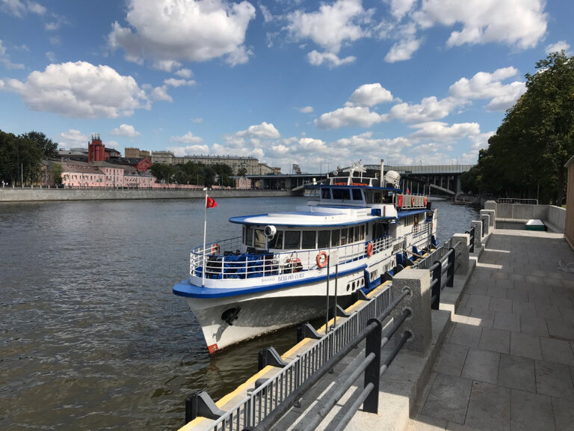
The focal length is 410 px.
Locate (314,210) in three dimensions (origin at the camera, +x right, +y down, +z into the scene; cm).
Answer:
(128, -23, 1930)

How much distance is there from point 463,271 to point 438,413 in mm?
7904

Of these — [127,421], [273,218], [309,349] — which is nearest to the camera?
[309,349]

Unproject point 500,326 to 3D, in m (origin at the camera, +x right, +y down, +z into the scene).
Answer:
(4.57, 2.38, 8.84)

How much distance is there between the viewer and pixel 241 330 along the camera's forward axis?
47.0 ft

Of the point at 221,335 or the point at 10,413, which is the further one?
the point at 221,335

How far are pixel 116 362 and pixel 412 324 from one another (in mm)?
11403

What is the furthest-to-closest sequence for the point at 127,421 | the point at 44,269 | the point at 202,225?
1. the point at 202,225
2. the point at 44,269
3. the point at 127,421

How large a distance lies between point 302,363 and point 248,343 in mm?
9246

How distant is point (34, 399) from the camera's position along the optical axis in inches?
463

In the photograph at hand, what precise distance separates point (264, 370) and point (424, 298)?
13.2ft

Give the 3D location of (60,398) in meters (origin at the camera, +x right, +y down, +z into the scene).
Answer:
(-6.50, 5.25, 11.84)

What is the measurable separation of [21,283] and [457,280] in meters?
23.6

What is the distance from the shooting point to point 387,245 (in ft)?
68.6

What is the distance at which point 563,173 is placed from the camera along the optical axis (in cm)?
3878

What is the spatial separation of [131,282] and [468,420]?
22.1 m

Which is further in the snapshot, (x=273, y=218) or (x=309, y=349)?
(x=273, y=218)

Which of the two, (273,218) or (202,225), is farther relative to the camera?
(202,225)

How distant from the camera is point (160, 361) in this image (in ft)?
46.0

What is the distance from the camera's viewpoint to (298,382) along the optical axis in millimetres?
5617

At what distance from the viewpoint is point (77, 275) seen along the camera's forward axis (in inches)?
1008

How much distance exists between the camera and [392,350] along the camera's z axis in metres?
5.91

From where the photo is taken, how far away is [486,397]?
587cm
